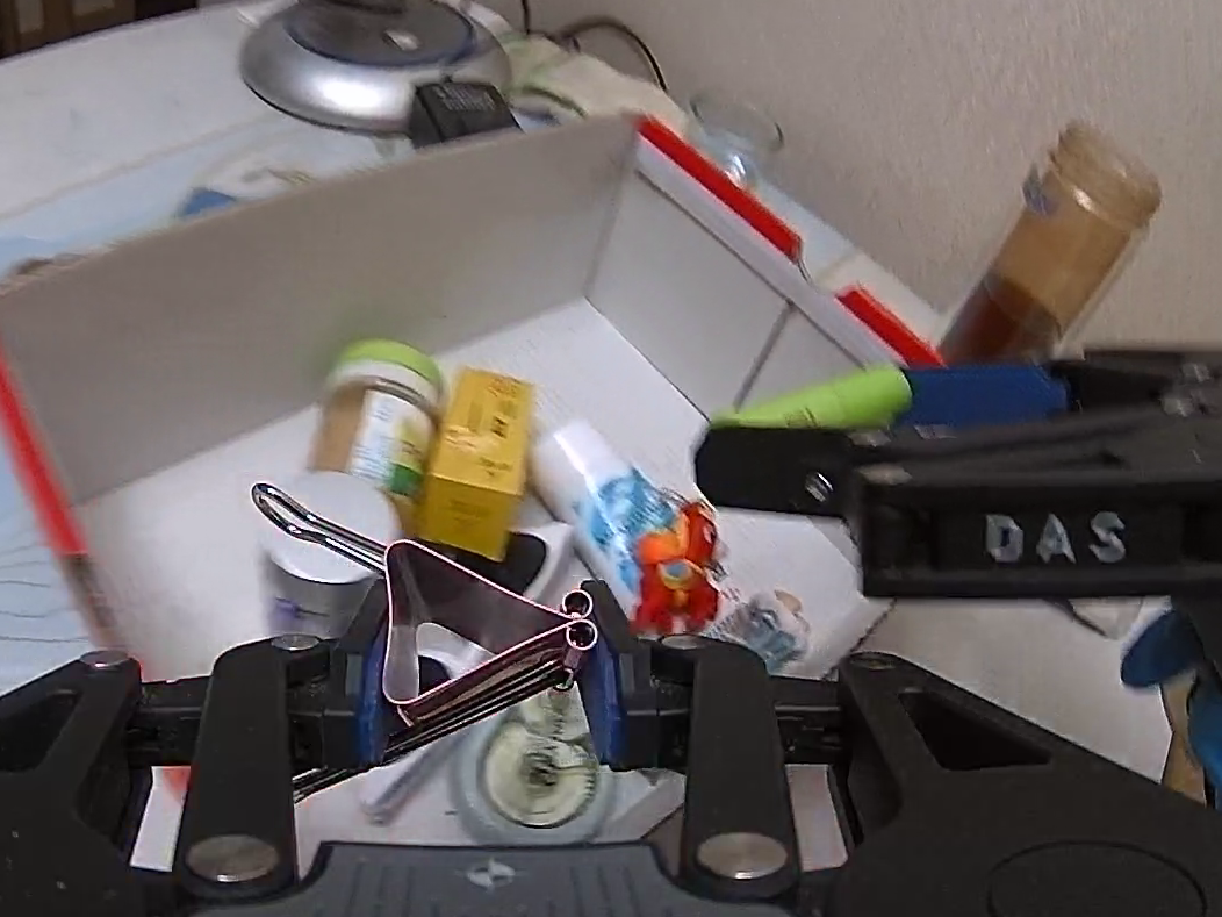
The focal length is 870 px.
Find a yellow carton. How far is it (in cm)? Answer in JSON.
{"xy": [481, 455], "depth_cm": 30.5}
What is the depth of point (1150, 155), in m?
0.41
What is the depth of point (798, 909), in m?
0.06
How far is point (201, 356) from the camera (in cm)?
29.5
